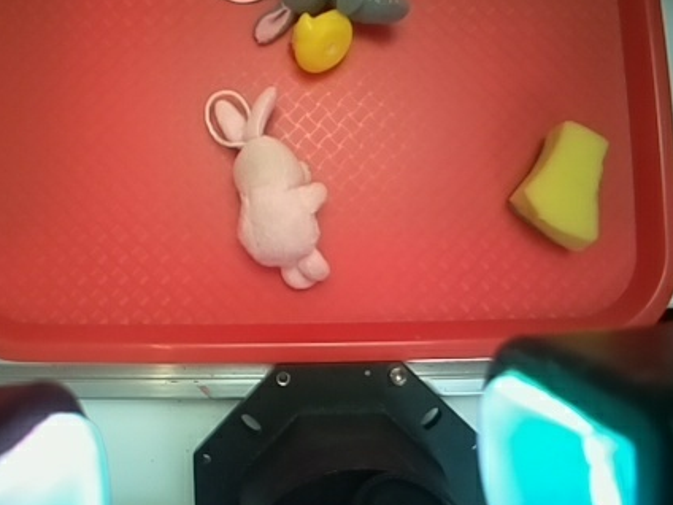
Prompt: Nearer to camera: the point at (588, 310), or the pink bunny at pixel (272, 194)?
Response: pink bunny at pixel (272, 194)

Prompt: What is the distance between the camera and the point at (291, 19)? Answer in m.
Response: 0.276

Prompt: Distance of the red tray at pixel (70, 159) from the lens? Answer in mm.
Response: 271

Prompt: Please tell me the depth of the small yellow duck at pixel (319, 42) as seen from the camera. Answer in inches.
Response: 10.2

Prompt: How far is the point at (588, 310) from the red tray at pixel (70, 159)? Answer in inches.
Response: 11.6

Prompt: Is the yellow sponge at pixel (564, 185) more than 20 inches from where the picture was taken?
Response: No

